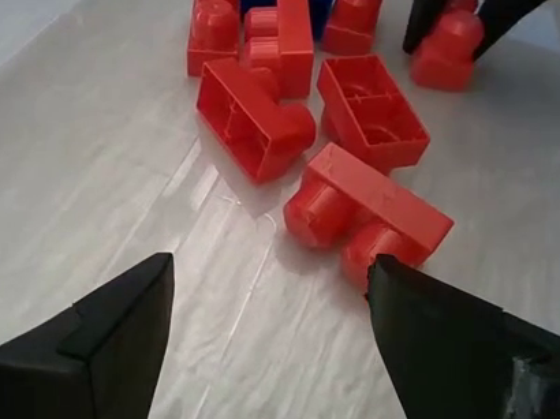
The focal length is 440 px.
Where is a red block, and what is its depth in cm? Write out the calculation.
Location: (366, 210)
Edges: (301, 184), (422, 263)
Span in pixels = √((422 − 301)² + (263 − 184)²) = 145 px
True span ≈ 5.9 cm
Distance from the camera = focal length × true span / span in pixels = 440 × 5.9 / 145 = 17.9 cm
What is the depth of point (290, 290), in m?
0.20
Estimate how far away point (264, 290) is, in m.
0.20
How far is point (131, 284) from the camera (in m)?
0.09
